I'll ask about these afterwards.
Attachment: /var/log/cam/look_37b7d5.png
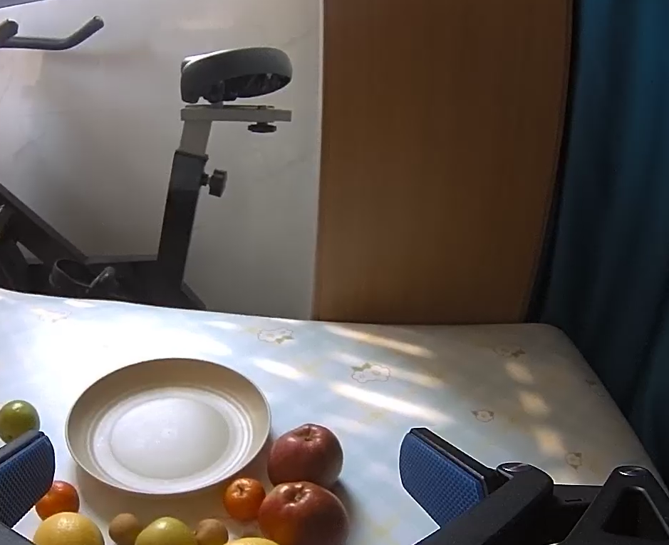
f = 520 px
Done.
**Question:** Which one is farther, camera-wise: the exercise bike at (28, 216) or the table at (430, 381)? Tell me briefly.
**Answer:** It would be the exercise bike.

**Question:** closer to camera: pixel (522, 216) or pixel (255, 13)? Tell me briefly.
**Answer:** That would be pixel (522, 216).

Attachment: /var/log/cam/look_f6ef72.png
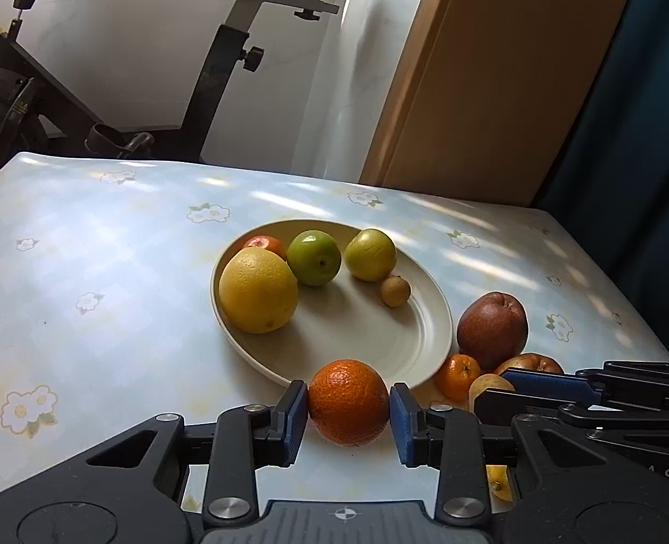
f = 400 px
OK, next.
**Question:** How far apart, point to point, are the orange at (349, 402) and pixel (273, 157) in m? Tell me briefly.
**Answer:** Roughly 1.10 m in a straight line.

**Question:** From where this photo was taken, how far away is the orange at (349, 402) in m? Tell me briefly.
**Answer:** I'd estimate 0.14 m.

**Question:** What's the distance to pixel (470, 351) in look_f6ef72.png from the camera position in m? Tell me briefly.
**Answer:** Estimated at 0.31 m.

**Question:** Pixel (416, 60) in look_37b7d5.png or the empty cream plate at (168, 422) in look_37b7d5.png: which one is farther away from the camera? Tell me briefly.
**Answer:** Pixel (416, 60) in look_37b7d5.png is more distant.

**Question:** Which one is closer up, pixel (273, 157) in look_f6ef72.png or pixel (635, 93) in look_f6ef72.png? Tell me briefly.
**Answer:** Going with pixel (635, 93) in look_f6ef72.png.

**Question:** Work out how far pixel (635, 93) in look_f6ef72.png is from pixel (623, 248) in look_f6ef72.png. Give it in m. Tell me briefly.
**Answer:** I get 0.28 m.

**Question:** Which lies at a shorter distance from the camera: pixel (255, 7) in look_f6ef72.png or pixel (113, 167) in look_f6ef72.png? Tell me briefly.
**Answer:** Pixel (113, 167) in look_f6ef72.png, it seems.

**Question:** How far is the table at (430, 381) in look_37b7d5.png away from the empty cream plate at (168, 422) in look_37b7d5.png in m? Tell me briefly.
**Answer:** Best guess: 0.30 m.

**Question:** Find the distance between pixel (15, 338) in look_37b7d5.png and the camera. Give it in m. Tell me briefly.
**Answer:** 0.61 m, roughly.

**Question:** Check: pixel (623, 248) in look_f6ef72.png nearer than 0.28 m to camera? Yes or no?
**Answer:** no

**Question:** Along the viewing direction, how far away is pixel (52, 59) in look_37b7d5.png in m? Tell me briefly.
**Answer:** Maybe 1.12 m.

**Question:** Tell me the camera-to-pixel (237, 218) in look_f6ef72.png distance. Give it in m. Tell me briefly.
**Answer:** Roughly 0.40 m.

